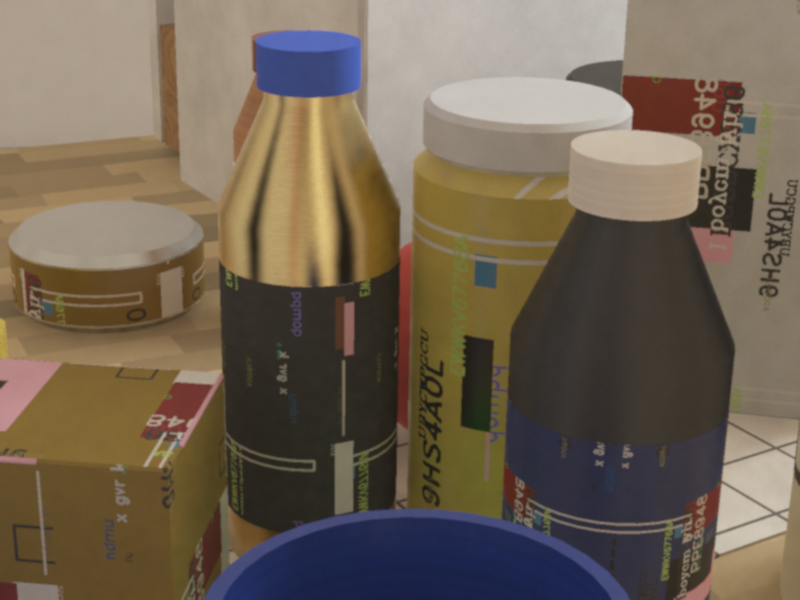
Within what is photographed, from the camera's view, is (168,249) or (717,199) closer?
(717,199)

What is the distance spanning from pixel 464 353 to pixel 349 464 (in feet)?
0.167

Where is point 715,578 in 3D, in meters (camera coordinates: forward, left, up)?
(0.468, -0.098, -0.087)

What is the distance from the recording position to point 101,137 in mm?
3822

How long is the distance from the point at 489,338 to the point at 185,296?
0.256 metres

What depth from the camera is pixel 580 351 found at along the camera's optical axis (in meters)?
0.343

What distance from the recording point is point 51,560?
381 millimetres

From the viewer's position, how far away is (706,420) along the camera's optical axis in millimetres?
350

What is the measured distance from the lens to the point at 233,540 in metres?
0.474

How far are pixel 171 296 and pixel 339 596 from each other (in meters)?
0.390

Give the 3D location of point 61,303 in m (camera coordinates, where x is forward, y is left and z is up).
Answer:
(0.636, 0.143, -0.001)

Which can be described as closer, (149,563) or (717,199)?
(149,563)

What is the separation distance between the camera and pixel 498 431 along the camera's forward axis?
0.439 meters

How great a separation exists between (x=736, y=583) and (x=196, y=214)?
16.34 inches

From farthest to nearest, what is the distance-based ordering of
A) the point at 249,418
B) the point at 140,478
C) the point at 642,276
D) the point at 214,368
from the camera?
the point at 214,368 > the point at 249,418 > the point at 140,478 > the point at 642,276

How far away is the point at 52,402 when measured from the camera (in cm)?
40.1

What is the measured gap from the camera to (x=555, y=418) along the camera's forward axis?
350 millimetres

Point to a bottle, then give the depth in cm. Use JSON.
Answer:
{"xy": [624, 374], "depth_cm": 34.0}
